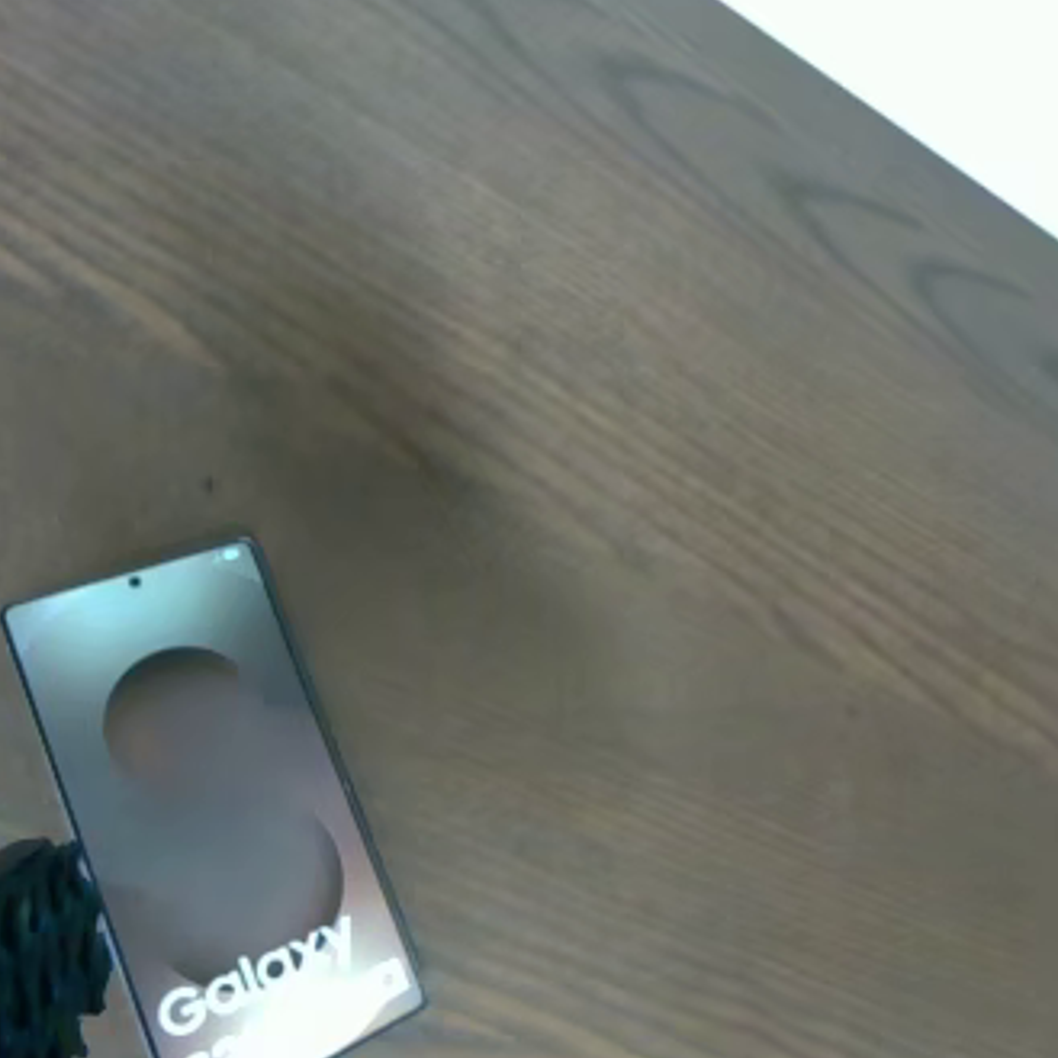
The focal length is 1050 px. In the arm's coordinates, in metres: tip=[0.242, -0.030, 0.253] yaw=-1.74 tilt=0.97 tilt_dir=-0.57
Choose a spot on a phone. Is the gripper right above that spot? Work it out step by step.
Phone: pixel (207, 789)
Going straight down, the gripper lands at: (190, 955)
Offset right in the image: about -0.003 m
Offset up in the image: about 0.047 m
Image right, in the arm's axes = (cos(yaw), sin(yaw)) = (cos(-1.74), sin(-1.74)) = (-0.168, -0.986)
Image up, in the arm's axes = (-sin(yaw), cos(yaw)) = (0.986, -0.168)
Move = offset right * image right + offset up * image up = -0.003 * (-0.168, -0.986) + 0.047 * (0.986, -0.168) = (0.047, -0.005) m
Goal = tip + move = (0.242, -0.030) + (0.047, -0.005) = (0.289, -0.035) m
Length of the move = sqrt(0.047^2 + (-0.005)^2) = 0.047 m
Lined up (within 0.02 m)? 0.047 >= 0.02, so no
